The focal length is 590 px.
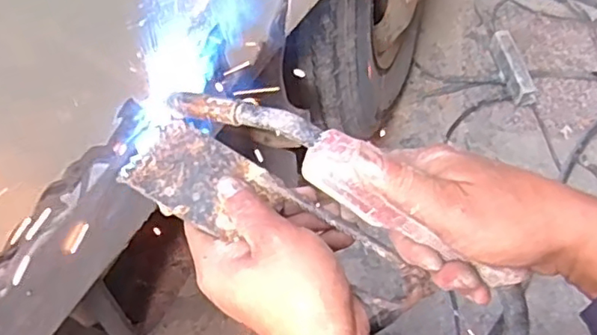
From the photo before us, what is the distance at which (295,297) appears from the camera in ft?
1.135

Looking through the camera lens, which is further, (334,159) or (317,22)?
(317,22)

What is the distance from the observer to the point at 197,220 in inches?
15.80

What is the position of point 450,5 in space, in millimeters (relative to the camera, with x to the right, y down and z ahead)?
(372, -396, 1445)

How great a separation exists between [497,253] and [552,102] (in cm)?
102.9

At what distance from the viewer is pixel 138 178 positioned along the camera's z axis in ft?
1.325

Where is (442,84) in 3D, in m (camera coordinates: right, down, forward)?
(0.313, -0.180, 1.286)

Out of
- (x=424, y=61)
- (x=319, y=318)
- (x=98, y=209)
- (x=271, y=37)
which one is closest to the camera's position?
(x=319, y=318)

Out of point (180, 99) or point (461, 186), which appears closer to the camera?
point (461, 186)

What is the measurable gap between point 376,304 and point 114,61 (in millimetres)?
254

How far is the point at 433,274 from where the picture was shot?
1.280 ft

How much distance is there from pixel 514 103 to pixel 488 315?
0.480 metres

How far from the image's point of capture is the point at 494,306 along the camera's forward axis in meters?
0.993

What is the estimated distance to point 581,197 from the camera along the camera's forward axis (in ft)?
1.151

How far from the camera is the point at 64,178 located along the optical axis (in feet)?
1.173

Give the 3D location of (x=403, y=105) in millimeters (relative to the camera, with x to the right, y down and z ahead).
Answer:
(223, -133, 1256)

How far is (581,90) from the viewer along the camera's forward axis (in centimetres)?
127.7

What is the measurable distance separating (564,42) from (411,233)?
1.169 metres

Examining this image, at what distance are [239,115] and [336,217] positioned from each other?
99 millimetres

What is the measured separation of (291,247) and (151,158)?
127 millimetres

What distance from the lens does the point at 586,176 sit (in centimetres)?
114.3

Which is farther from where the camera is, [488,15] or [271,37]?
[488,15]

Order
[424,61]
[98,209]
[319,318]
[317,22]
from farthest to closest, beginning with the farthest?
[424,61], [317,22], [98,209], [319,318]
